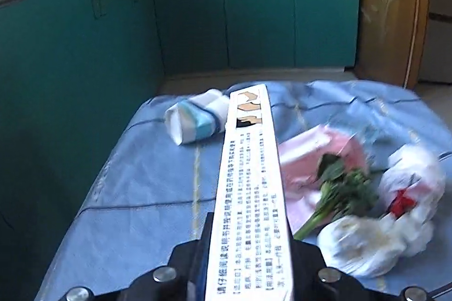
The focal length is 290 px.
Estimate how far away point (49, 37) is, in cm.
60.4
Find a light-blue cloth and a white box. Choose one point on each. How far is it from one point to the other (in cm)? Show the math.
Light-blue cloth: pixel (148, 202), depth ≈ 30.5 cm
White box: pixel (250, 269), depth ≈ 7.4 cm
Gap across the image ≈ 11.2 cm
Depth gap = 30.5 - 7.4 = 23.1 cm
Distance = √(gap across the image² + depth gap²) = √(11.2² + 23.1²) = 25.7 cm
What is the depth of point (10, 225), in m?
0.449
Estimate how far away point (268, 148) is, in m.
0.121
